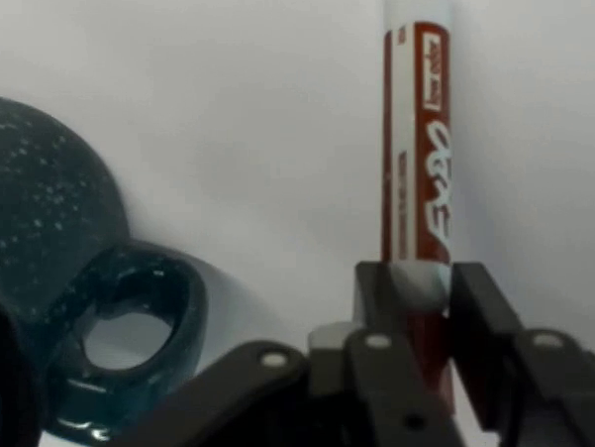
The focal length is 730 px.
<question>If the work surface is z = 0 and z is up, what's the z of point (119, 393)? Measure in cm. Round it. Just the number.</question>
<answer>7</answer>
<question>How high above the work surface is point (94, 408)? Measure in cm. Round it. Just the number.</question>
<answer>8</answer>
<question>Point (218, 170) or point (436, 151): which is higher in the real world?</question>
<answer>point (436, 151)</answer>
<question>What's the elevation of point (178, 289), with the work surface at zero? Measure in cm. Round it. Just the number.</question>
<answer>2</answer>
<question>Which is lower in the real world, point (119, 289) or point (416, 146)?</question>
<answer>point (119, 289)</answer>
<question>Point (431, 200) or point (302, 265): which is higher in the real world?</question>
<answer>point (431, 200)</answer>
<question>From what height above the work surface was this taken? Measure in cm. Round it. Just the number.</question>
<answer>23</answer>
